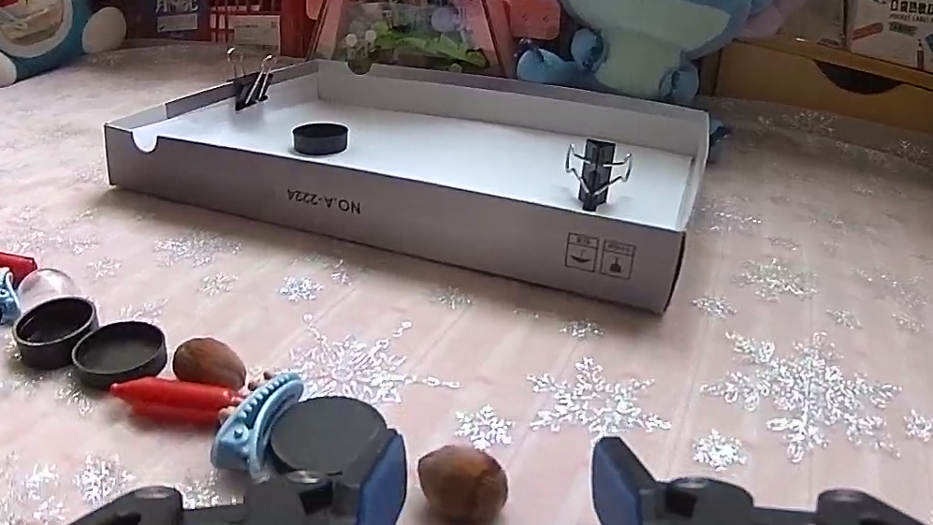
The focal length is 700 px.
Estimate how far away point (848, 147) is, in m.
0.490
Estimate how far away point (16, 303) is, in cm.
23.0
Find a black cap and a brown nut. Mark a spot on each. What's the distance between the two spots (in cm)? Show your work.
Black cap: pixel (321, 138), depth ≈ 40.0 cm
Brown nut: pixel (463, 482), depth ≈ 17.0 cm
Offset in the image plane ≈ 16.5 cm
Depth offset = 40.0 - 17.0 = 23.0 cm
Straight-line distance = √(offset in the image plane² + depth offset²) = √(16.5² + 23.0²) = 28.3 cm
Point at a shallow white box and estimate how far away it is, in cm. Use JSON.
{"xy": [415, 218], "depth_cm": 28.6}
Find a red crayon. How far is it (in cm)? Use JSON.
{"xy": [176, 402], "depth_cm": 18.8}
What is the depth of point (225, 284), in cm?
26.4
